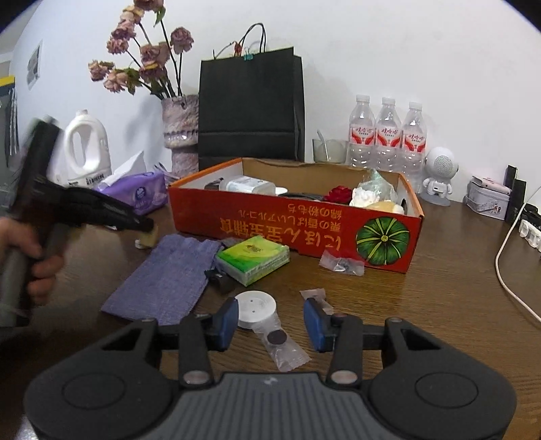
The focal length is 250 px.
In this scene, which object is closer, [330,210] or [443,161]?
[330,210]

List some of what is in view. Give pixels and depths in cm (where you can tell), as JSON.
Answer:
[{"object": "flat white plastic disc", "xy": [255, 308], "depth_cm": 20.5}, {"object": "purple knitted pouch", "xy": [168, 277], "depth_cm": 24.5}, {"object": "red cardboard box", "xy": [294, 223], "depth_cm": 27.5}, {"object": "glossy green tissue pack", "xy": [254, 259], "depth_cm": 25.2}, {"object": "clear plastic sachet", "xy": [282, 348]}]

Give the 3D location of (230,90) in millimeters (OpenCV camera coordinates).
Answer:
(-96, -354, 497)

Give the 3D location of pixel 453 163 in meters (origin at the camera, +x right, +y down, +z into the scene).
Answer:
(0.400, -0.177, 0.428)

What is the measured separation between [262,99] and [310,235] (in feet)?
1.234

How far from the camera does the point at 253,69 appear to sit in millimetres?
464

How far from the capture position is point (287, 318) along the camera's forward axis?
0.207 m

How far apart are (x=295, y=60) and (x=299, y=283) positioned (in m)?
0.465

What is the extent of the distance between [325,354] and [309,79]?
1.969 feet

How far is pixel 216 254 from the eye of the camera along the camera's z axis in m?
0.263

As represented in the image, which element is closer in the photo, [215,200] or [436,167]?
[215,200]

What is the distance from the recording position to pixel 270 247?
0.887 ft

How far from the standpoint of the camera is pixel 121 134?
0.809 m

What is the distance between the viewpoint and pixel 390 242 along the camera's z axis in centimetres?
24.2

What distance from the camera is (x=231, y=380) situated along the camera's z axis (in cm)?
5.6

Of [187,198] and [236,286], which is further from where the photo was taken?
[187,198]

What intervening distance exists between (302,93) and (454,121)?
1.238 ft

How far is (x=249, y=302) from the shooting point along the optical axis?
0.211 metres
